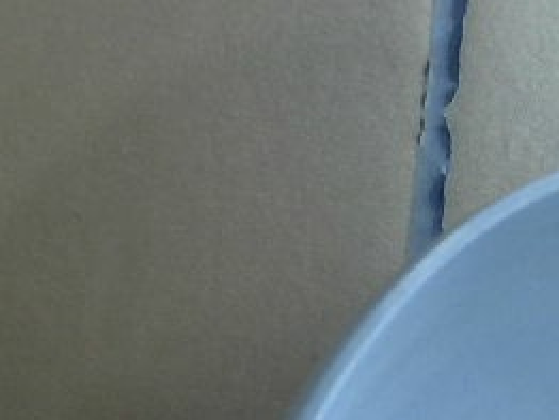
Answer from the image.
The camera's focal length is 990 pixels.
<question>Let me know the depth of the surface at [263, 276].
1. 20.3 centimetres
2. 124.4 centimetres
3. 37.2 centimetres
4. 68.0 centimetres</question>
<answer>1. 20.3 centimetres</answer>
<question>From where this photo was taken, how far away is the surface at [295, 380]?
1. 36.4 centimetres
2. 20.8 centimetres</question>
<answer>2. 20.8 centimetres</answer>
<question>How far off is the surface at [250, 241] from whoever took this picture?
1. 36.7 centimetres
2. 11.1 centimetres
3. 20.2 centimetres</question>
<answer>3. 20.2 centimetres</answer>
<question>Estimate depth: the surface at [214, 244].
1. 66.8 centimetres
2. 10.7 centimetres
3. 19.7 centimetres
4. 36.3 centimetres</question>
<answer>3. 19.7 centimetres</answer>
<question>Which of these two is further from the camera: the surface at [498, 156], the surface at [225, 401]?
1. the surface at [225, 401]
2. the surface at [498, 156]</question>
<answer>2. the surface at [498, 156]</answer>
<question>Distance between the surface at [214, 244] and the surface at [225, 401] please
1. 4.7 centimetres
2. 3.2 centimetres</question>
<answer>2. 3.2 centimetres</answer>
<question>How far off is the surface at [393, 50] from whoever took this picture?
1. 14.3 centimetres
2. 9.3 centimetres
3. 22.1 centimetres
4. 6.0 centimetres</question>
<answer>3. 22.1 centimetres</answer>
